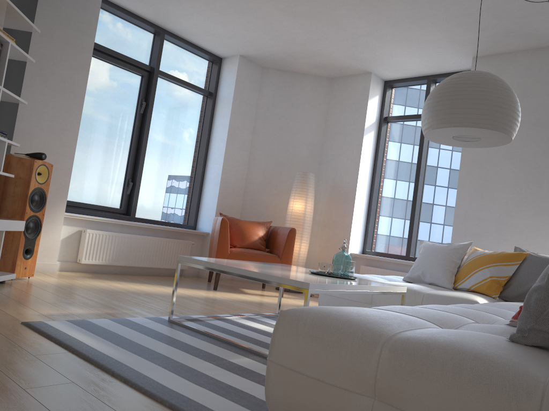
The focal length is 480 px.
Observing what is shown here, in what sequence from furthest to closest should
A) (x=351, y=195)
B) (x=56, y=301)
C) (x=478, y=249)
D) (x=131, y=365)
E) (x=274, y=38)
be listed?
(x=351, y=195) → (x=274, y=38) → (x=478, y=249) → (x=56, y=301) → (x=131, y=365)

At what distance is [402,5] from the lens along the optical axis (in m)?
4.51

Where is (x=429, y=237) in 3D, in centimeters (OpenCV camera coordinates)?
(193, 40, 592)

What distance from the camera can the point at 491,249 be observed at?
16.3ft

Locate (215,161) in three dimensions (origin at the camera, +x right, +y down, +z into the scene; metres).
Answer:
(-0.79, -0.58, 6.34)

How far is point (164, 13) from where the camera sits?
17.8 feet

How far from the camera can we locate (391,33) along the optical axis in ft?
16.8

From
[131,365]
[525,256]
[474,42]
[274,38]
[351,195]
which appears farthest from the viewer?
[351,195]

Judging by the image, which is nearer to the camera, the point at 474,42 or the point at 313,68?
the point at 474,42

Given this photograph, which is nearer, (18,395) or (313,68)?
(18,395)

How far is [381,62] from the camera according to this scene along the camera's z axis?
5927mm

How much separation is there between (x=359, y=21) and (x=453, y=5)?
95 centimetres

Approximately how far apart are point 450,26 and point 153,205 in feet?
13.0

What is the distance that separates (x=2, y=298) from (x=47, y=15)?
2791 millimetres

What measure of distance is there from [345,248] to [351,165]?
3151 mm

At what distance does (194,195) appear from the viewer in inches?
253

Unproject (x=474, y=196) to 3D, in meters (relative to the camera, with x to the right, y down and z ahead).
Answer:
(2.17, -0.10, 5.18)

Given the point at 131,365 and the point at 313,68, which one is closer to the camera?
the point at 131,365

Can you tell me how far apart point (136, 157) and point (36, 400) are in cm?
445

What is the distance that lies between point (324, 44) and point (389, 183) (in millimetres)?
2033

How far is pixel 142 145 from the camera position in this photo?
571 cm

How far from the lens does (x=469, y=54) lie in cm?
534

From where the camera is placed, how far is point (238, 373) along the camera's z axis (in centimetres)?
216
